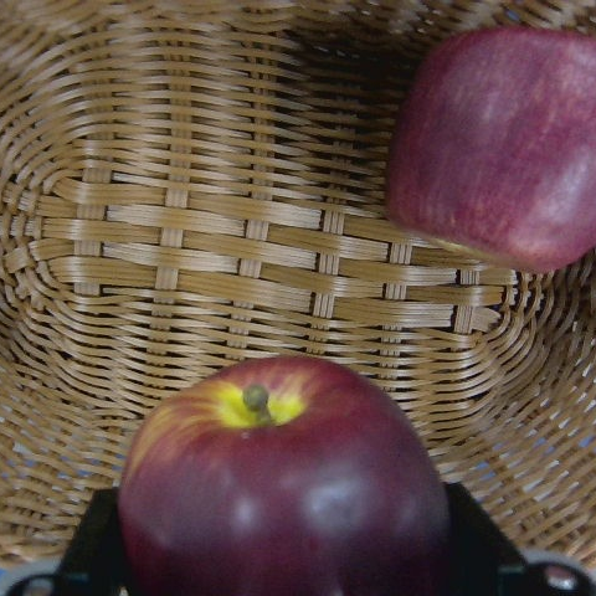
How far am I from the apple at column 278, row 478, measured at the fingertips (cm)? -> About 4.2 centimetres.
